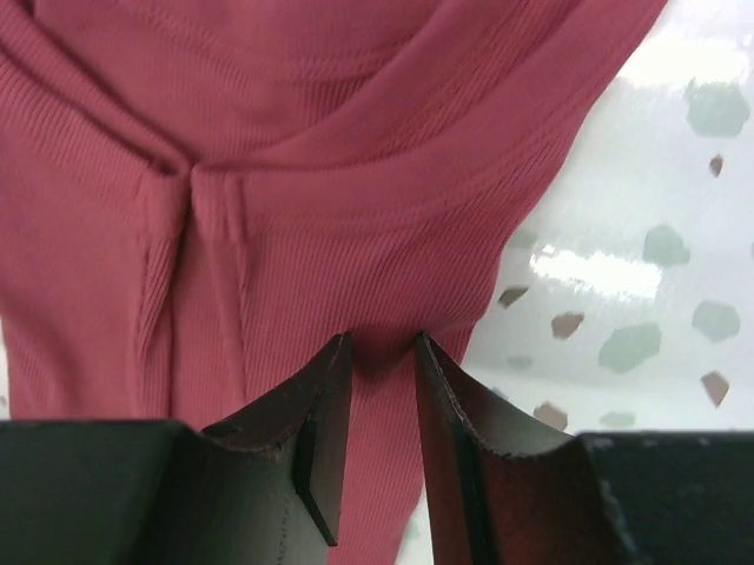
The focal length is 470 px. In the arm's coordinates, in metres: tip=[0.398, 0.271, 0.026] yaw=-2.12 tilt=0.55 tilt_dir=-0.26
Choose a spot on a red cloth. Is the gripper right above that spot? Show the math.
Red cloth: at (242, 181)
Spot straight below the gripper: (384, 340)
Offset right in the image ≈ -0.041 m
Offset up in the image ≈ 0.051 m
Image right, in the arm's axes = (cos(yaw), sin(yaw)) = (cos(-2.12), sin(-2.12)) = (-0.522, -0.853)
Image up, in the arm's axes = (-sin(yaw), cos(yaw)) = (0.853, -0.522)
Move = offset right · image right + offset up · image up = -0.041 · (-0.522, -0.853) + 0.051 · (0.853, -0.522) = (0.065, 0.008) m
Goal = tip + move = (0.398, 0.271) + (0.065, 0.008) = (0.463, 0.279) m
Length of the move = √(0.065² + 0.008²) = 0.065 m
Lined up (within 0.02 m)? 0.065 ≥ 0.02, so no
